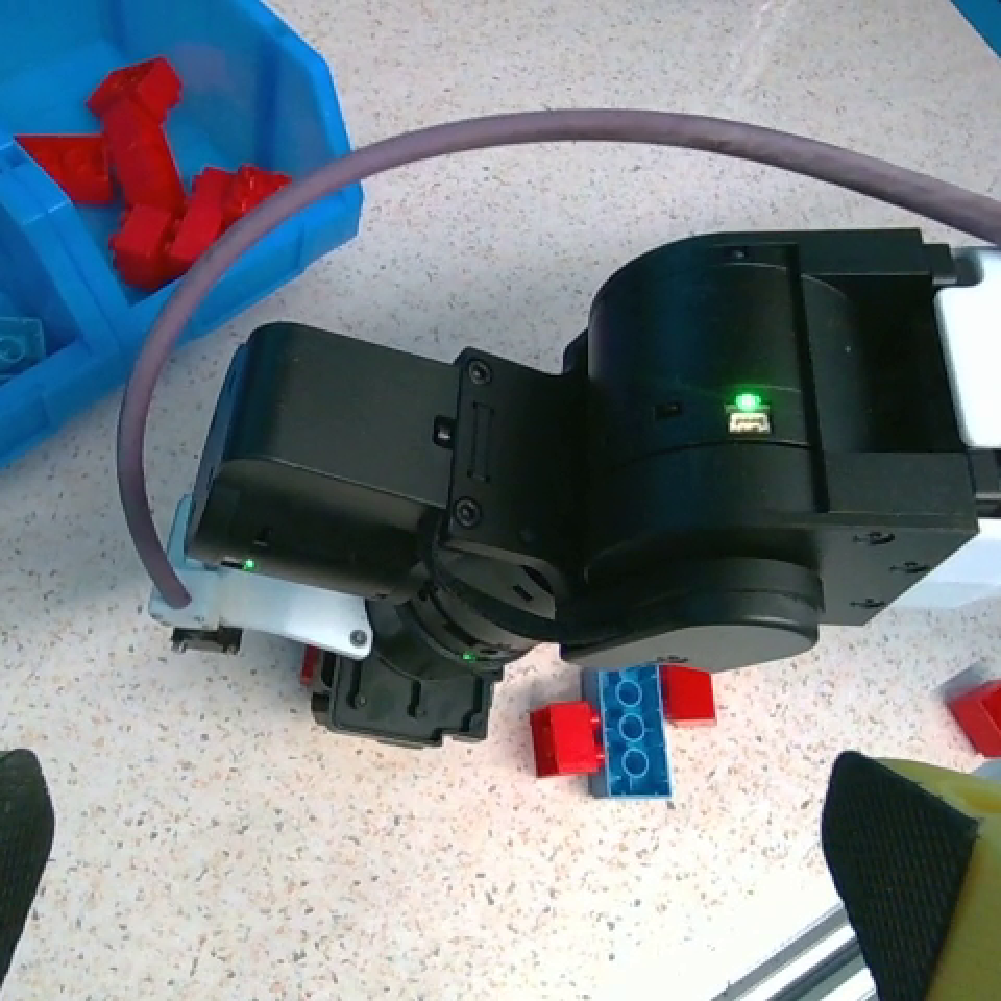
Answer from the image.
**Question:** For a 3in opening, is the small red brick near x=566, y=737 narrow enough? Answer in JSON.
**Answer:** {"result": true}

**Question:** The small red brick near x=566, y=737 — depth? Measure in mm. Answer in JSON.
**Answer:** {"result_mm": 366}

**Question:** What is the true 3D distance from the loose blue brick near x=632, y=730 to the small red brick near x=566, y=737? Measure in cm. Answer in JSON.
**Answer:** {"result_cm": 4.1}

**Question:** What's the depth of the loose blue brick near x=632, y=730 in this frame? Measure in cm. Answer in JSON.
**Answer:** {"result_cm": 38.6}

